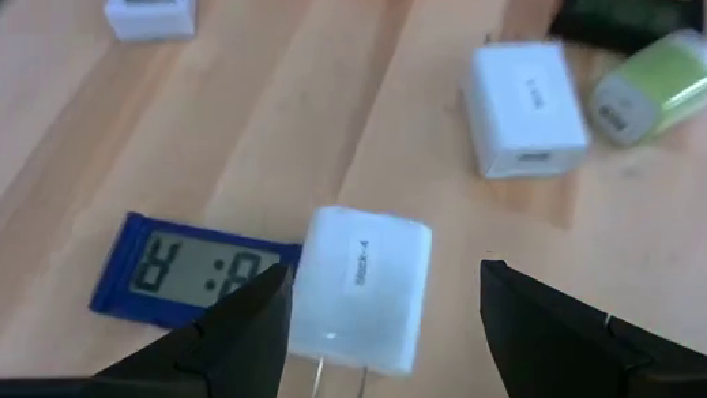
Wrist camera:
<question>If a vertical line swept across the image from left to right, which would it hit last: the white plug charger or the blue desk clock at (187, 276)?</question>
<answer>the white plug charger</answer>
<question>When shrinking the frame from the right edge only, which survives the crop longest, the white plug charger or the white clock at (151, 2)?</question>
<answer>the white clock</answer>
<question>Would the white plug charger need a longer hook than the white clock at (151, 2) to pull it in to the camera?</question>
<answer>no</answer>
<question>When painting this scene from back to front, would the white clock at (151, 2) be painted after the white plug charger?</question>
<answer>no</answer>
